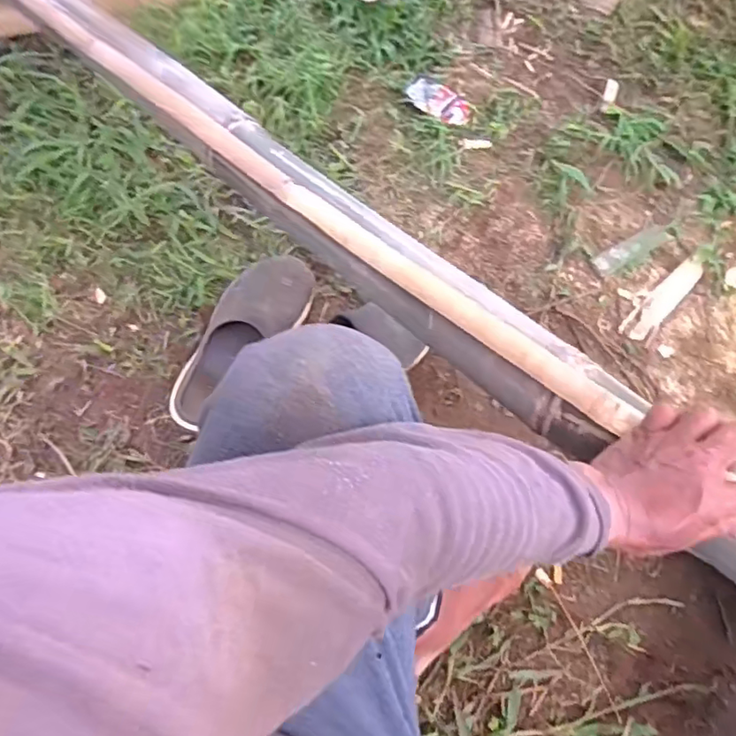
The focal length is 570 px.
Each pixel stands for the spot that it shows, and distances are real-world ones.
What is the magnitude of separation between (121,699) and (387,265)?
49.7 cm

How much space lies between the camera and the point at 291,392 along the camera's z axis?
317 mm

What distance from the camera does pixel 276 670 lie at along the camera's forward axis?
6.87 inches

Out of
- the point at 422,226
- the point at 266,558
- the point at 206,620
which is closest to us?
the point at 206,620

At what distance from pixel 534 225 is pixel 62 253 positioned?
29.91 inches

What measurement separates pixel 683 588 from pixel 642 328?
0.353 meters

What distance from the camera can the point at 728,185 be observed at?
0.912 meters

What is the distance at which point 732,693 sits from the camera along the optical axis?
0.608 m

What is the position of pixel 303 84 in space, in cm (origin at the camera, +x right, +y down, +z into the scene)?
(-11.5, -51.0, 101.9)

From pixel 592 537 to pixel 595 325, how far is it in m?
0.511

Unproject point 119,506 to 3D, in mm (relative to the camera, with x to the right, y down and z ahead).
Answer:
(-68, 38, 162)

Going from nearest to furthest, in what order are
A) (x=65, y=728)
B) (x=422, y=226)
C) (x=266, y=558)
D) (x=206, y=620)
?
(x=65, y=728), (x=206, y=620), (x=266, y=558), (x=422, y=226)

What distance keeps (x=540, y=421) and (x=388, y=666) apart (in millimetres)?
256

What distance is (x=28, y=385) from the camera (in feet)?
2.755

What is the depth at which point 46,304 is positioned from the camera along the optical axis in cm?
89.5

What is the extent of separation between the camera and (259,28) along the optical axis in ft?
3.686

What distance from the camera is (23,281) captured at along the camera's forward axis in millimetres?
920

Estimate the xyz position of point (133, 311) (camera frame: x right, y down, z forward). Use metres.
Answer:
(-0.357, -0.086, 0.884)

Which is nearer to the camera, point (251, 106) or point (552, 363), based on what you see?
point (552, 363)

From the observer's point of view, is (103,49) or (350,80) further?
(350,80)

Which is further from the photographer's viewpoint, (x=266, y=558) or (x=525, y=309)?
(x=525, y=309)

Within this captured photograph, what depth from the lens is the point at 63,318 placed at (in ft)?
2.911

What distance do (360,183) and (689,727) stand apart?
847 mm
